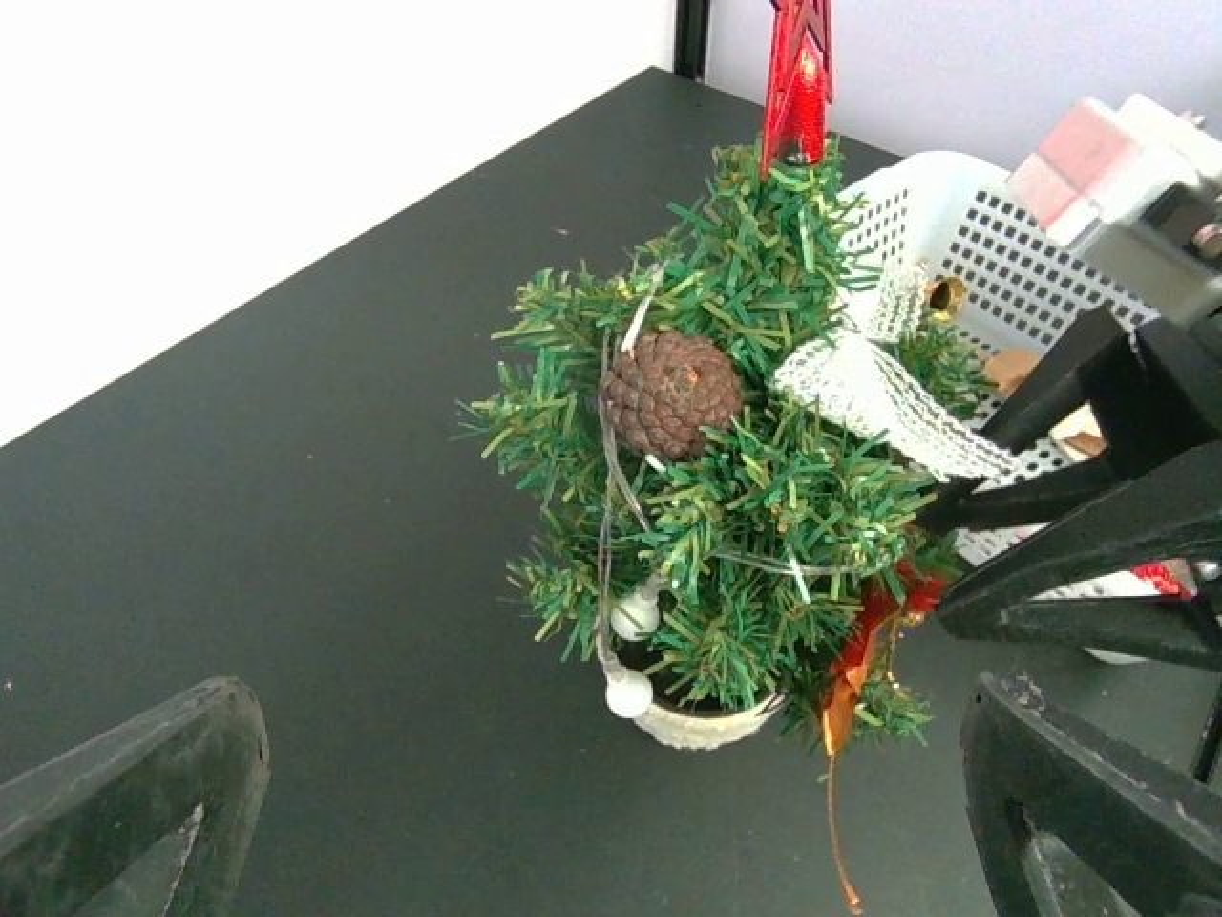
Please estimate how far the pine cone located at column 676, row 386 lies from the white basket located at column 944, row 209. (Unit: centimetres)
46.9 cm
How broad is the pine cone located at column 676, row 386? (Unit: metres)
Best guess: 0.037 m.
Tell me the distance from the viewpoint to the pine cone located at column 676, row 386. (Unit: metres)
Maybe 0.204 m.
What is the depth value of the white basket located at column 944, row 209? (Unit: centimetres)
56.9 cm.
